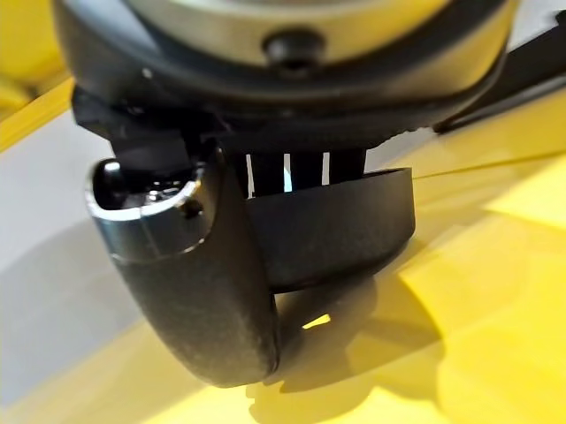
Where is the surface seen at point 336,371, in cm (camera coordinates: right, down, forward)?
(1.6, 4.5, 8.0)

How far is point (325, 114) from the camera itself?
0.053m

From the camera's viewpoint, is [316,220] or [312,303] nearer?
[316,220]

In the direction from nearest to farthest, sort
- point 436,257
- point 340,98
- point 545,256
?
point 340,98 → point 545,256 → point 436,257

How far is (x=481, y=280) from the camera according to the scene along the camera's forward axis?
0.258ft

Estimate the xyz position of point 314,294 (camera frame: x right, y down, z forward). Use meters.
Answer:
(0.015, 0.035, 0.126)

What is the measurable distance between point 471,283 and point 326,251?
4.3 centimetres

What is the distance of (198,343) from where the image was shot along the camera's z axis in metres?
0.068

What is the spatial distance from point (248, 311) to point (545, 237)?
0.090 m

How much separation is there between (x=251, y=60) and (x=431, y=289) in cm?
8.4

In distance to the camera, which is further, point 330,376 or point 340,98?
point 330,376

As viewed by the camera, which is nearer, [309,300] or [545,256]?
[545,256]

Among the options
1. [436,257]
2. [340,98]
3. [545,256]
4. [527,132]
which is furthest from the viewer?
[527,132]

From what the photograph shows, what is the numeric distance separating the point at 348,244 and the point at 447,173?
13.4 centimetres

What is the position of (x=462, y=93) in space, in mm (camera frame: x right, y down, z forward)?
(37, -26, 55)

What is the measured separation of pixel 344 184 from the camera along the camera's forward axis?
0.275 ft

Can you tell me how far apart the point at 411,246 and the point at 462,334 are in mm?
55

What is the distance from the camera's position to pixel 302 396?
0.260 feet

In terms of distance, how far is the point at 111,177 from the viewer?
0.061 meters

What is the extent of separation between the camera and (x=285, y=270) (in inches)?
3.12

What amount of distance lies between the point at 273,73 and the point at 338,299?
9.2 centimetres

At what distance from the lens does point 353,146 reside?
0.078 metres

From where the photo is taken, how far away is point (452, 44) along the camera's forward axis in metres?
0.043
